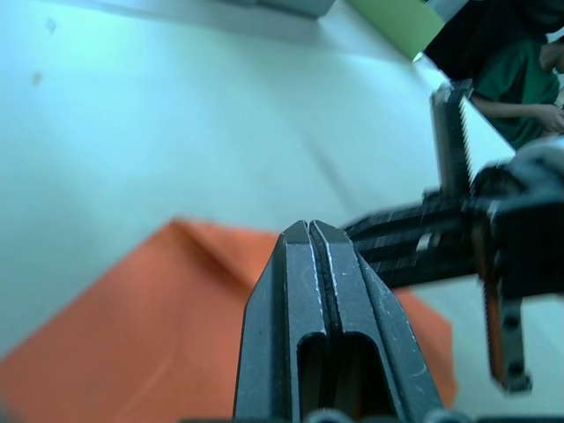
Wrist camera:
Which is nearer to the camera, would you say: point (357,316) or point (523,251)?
point (357,316)
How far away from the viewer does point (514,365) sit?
~13.1 cm
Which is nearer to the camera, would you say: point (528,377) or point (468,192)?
point (528,377)
